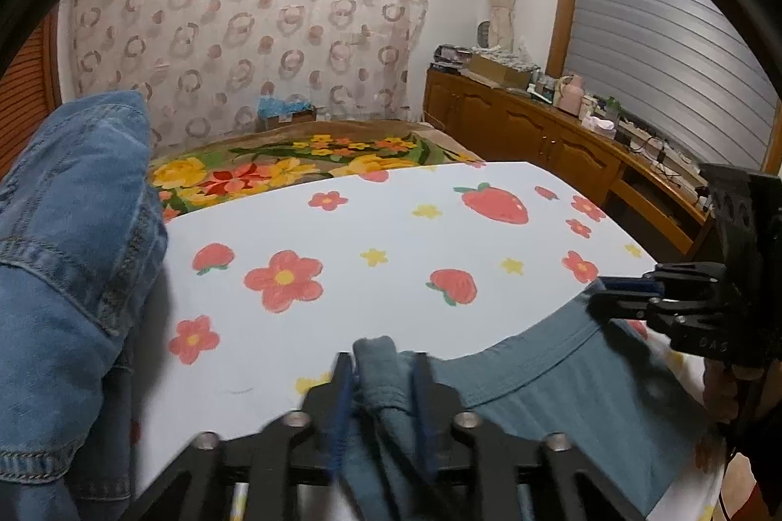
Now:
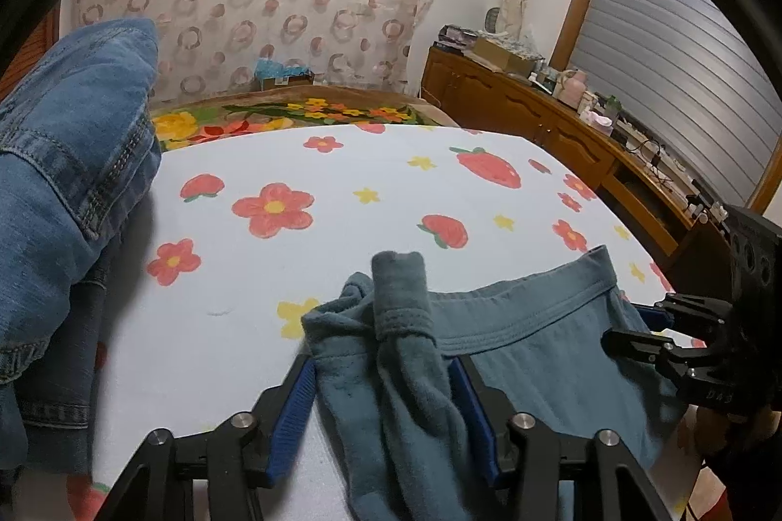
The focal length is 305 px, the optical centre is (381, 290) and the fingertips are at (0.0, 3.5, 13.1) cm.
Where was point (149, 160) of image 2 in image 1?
[156, 247]
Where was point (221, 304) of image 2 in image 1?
[242, 383]
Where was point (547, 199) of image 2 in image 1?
[556, 230]
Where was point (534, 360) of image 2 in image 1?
[543, 401]
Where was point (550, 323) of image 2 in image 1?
[555, 363]
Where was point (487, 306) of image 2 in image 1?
[488, 358]
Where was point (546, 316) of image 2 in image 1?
[550, 358]
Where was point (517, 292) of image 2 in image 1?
[517, 340]
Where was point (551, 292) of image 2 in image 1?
[551, 334]
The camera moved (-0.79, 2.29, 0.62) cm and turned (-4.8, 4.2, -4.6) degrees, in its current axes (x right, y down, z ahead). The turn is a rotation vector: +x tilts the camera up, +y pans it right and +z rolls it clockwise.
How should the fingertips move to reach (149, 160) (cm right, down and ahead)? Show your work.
Match in image 1: (156, 247)
Lens distortion: too large to triangulate
Estimated depth ≈ 11.1 cm
Right of the camera ≈ -11.9 cm
Down from the camera ≈ -6.7 cm
Offset = (right, down, depth) − fingertips = (-11.9, -6.7, 11.1) − (0.0, 3.5, 13.1) = (-11.9, -10.2, -2.0) cm
If I closed now, would that point be between the fingertips? no
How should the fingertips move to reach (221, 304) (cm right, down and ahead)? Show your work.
Match in image 1: (242, 383)
Lens distortion: too large to triangulate
Estimated depth ≈ 13.0 cm
Right of the camera ≈ -7.6 cm
Down from the camera ≈ 0.7 cm
Offset = (right, down, depth) − fingertips = (-7.6, 0.7, 13.0) − (0.0, 3.5, 13.1) = (-7.6, -2.8, -0.1) cm
If I closed now, would that point be between the fingertips? no
